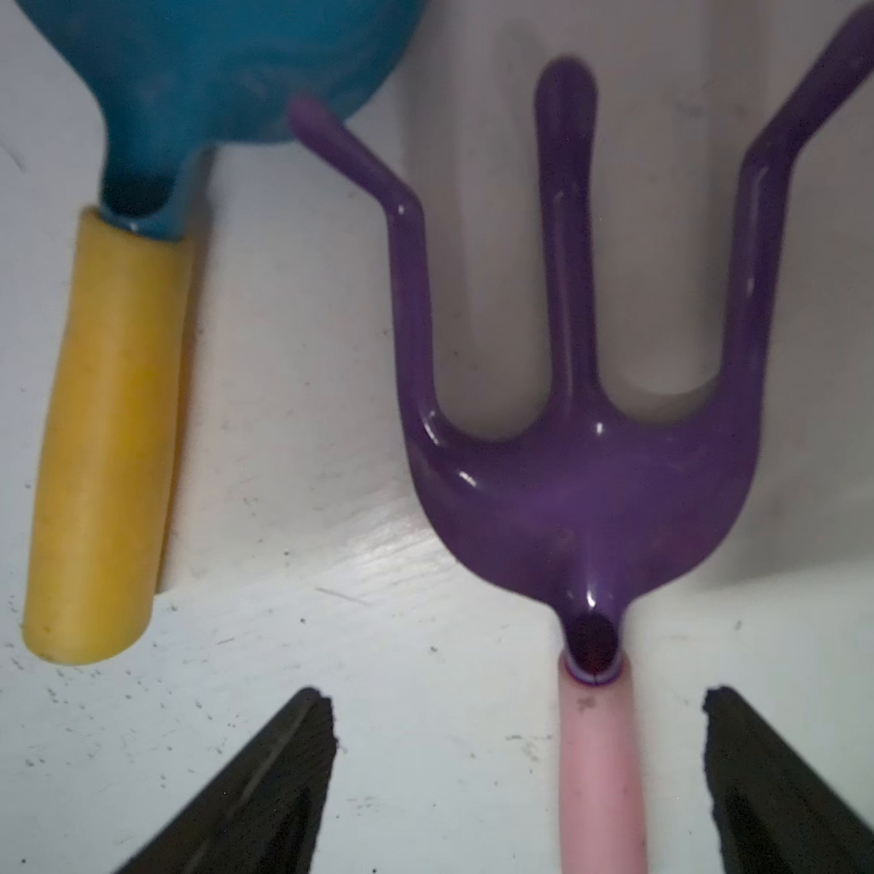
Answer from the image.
1. If the arm was aimed at the pink handle seen at <599, 772> but stopped at the yellow handle seen at <113, 411>, on which side of its target did it miss, right or left?
Left.
2. In the camera image, which one lacks the other on its right side: the pink handle seen at <599, 772> or the yellow handle seen at <113, 411>?
The pink handle.
3. Reading the picture upward from its lower edge, which comes last, the pink handle seen at <599, 772> or the yellow handle seen at <113, 411>?
The yellow handle.
4. For a loop over y counting up from 0 in top-left-origin pixel coordinates, which is reached first, the yellow handle seen at <113, 411> or the pink handle seen at <599, 772>?
The yellow handle.
